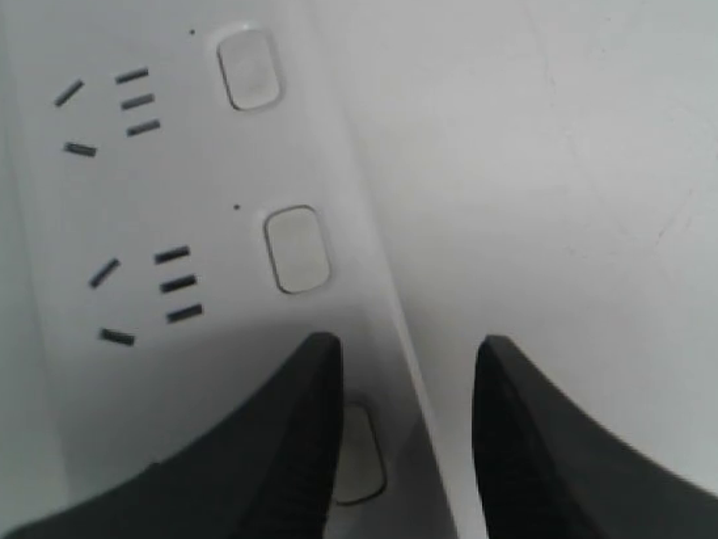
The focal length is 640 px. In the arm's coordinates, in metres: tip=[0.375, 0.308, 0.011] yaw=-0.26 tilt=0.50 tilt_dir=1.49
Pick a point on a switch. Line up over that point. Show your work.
Switch: pixel (362, 454)
Going straight down, the gripper lands at: (409, 415)
Gap right in the picture ≈ -0.009 m
Gap up in the picture ≈ -0.008 m
Picture right, in the arm's axes = (cos(yaw), sin(yaw)) = (cos(-0.26), sin(-0.26)) = (0.966, -0.257)
Picture up, in the arm's axes = (-sin(yaw), cos(yaw)) = (0.257, 0.966)
Move = gap right × picture right + gap up × picture up = -0.009 × (0.966, -0.257) + (-0.008) × (0.257, 0.966) = (-0.011, -0.005) m
New position = tip + move = (0.375, 0.308) + (-0.011, -0.005) = (0.364, 0.303) m
Length of the move = √((-0.011)² + (-0.005)²) = 0.012 m
Lined up already (within 0.02 m)? 0.012 < 0.02, so yes
